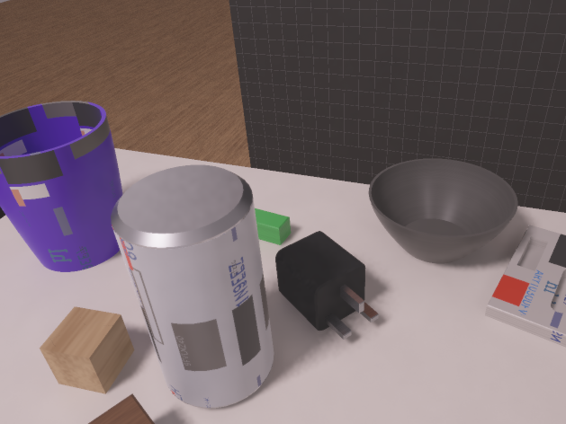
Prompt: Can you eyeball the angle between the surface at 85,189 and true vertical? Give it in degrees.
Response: 5

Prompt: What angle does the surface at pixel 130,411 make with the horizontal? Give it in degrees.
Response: 0

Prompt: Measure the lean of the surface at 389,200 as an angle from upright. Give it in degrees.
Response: 31

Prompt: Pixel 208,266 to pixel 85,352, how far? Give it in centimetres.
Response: 11.0

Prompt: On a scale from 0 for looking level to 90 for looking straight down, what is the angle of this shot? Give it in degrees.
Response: 35

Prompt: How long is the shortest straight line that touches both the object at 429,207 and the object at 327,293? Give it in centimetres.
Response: 3.6

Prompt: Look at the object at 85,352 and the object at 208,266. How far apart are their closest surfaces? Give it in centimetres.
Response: 2.5

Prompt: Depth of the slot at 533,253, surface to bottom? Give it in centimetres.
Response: 0.7

